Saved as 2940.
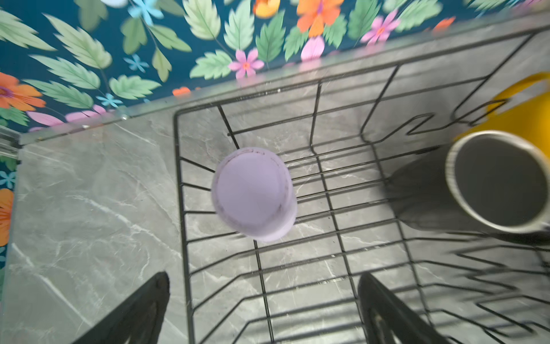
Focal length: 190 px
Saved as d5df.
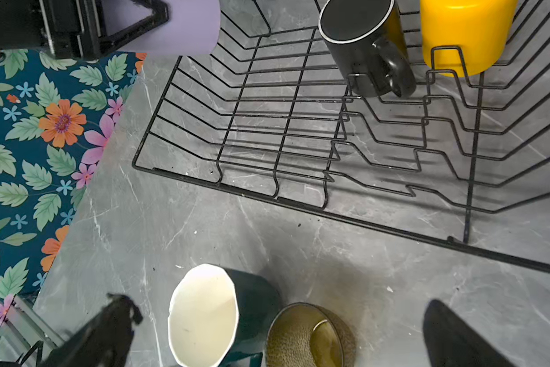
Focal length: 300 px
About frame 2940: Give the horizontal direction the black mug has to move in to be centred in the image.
left
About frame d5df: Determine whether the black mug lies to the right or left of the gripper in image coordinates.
right
